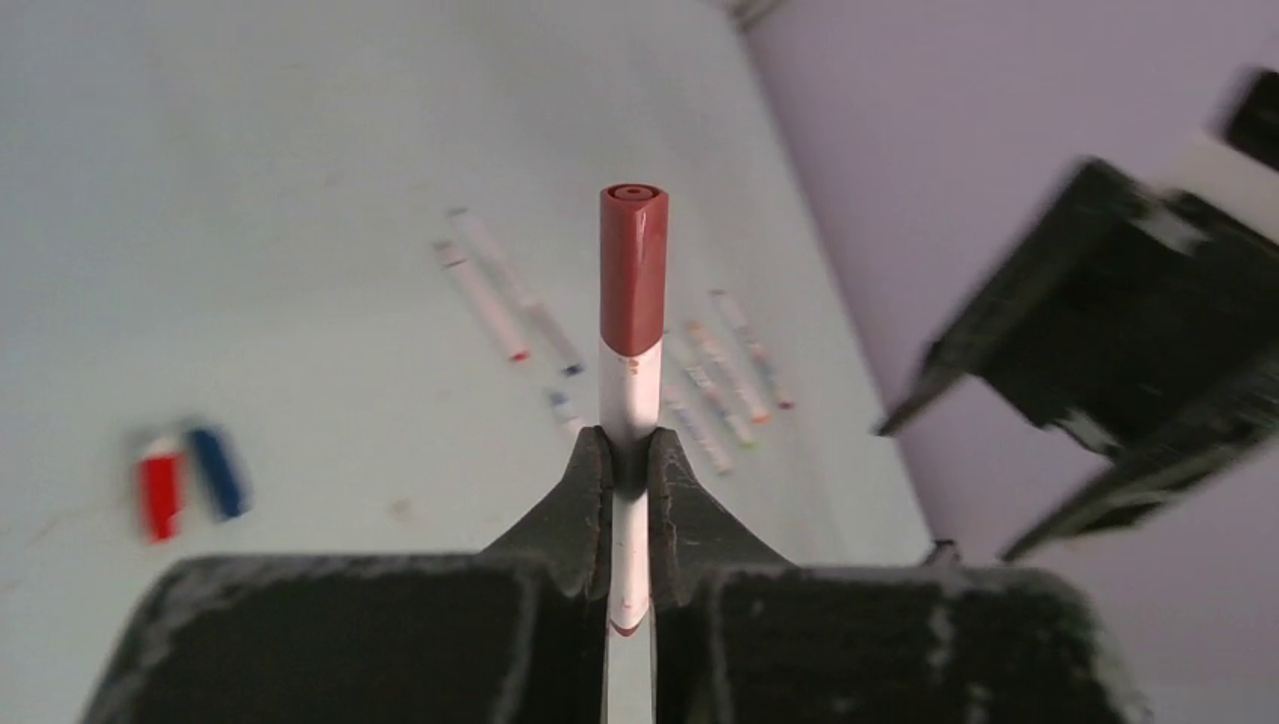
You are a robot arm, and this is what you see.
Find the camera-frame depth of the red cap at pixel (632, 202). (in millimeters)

116mm, roughly.

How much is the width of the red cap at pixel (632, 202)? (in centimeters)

Looks like 1.2cm.

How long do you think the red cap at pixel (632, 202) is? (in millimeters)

I'd guess 33mm.

